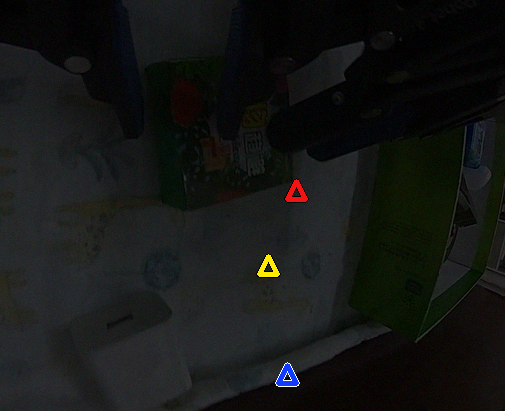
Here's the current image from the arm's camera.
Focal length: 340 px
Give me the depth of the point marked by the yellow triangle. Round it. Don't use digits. Seventeen centimetres
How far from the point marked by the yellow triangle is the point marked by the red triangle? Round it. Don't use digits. Four centimetres
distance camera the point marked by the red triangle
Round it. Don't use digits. Seventeen centimetres
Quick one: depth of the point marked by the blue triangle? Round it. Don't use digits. Seventeen centimetres
